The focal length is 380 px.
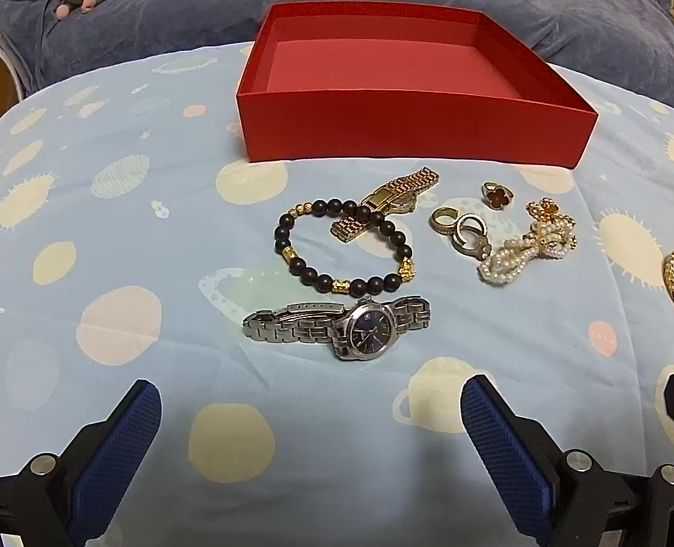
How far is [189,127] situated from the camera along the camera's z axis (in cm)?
26.5

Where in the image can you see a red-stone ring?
(496, 193)

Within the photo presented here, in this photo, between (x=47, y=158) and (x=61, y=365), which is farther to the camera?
(x=47, y=158)

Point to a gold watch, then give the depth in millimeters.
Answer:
[387,204], 202 millimeters

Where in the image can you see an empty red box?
[409,128]

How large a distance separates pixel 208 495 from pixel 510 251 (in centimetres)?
17.8

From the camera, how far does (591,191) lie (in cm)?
22.4

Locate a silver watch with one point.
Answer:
[341, 325]

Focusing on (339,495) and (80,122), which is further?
(80,122)

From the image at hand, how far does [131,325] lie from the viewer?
0.532 ft

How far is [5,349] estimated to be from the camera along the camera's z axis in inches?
5.85

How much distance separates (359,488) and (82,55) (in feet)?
3.71

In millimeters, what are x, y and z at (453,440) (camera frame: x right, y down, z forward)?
(46, 64, 133)

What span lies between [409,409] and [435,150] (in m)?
0.16

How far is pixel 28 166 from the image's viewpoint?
0.25 metres

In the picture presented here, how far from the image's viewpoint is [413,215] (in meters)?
0.20

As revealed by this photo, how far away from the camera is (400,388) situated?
0.480ft

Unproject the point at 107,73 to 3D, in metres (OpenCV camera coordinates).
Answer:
(-0.285, -0.255, 0.368)

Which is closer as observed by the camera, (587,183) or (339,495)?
(339,495)

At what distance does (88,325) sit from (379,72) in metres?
0.31

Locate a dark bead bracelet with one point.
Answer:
(341, 247)

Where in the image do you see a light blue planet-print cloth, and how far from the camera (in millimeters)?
(65, 296), 171 millimeters

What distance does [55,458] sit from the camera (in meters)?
0.06
